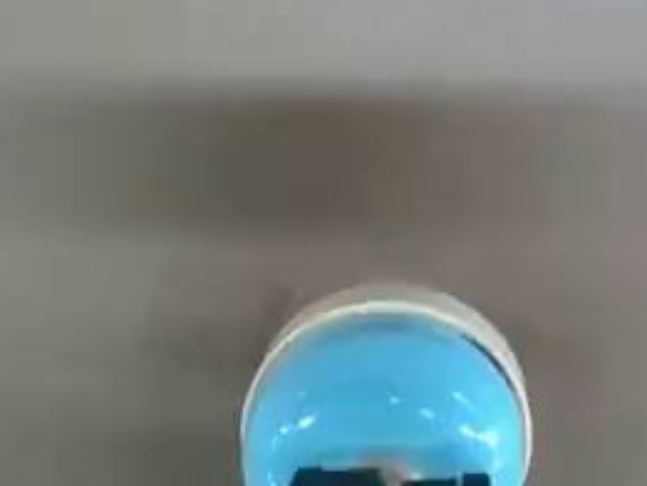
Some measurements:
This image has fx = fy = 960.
### please estimate depth for the blue dome at pixel 385,412
Report lengths in centimeters.
18.4

### please estimate depth for pixel 477,259
Report lengths in centimeters.
20.5

### please estimate depth for pixel 50,422
Report lengths in centimeters.
22.4

### please estimate depth for pixel 38,97
Report lengths in centimeters.
20.7

### please estimate depth for pixel 92,184
Report lengths in centimeters.
21.0

### please estimate depth for pixel 100,231
Report lengths in centimeters.
21.3

### i need the depth for pixel 643,127
Report lengths in centimeters.
19.5

### Please report the distance between the lens and pixel 454,234. Report lengths in centimeters.
20.4

